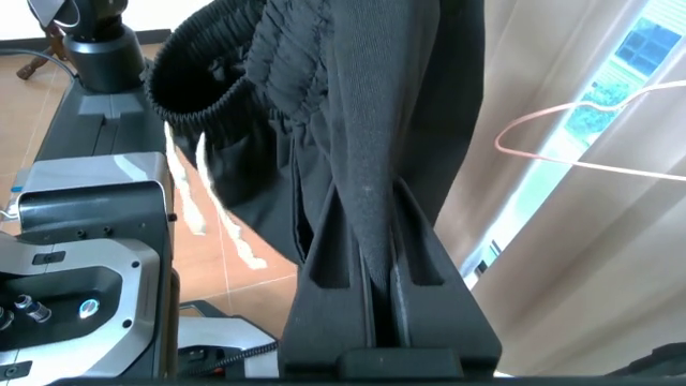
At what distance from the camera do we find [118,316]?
12.40 inches

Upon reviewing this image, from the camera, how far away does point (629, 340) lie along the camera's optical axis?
72.2 centimetres

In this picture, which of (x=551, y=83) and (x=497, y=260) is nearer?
(x=551, y=83)

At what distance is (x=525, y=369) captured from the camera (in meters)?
1.051

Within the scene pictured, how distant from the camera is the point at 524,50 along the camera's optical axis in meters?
0.776

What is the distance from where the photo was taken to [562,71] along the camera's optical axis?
732 millimetres

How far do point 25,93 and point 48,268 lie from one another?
2.307 metres

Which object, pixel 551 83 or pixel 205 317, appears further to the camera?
pixel 205 317

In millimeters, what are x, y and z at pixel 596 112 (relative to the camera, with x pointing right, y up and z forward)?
(497, 159, 660)

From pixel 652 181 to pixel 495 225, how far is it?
1.372 feet

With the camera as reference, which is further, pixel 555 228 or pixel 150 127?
pixel 555 228

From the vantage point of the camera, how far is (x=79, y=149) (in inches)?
16.60

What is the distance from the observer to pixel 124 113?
466 millimetres

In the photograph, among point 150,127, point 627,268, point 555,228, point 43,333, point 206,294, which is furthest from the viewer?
point 206,294

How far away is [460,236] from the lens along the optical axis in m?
1.222

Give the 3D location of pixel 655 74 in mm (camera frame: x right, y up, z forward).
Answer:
(501, 190, 538)

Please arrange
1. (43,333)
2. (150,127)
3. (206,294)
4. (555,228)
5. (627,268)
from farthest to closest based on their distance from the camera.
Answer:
(206,294), (555,228), (627,268), (150,127), (43,333)

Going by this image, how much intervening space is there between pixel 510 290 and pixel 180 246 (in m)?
1.186

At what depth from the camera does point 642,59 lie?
1.870 ft

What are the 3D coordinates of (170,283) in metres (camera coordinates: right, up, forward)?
(-0.194, -0.103, 0.394)

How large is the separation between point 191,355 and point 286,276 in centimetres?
46.7

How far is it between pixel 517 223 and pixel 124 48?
0.937m

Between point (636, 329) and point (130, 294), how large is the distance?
931 millimetres
